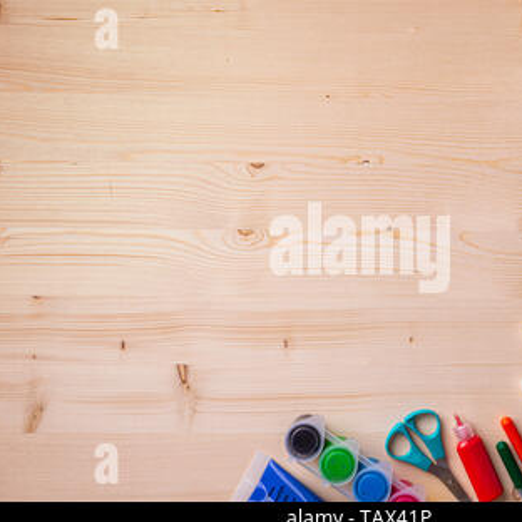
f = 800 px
Question: How far from the camera would you say the blue scissors near (x=419, y=454) is?
Answer: The depth is 57cm.

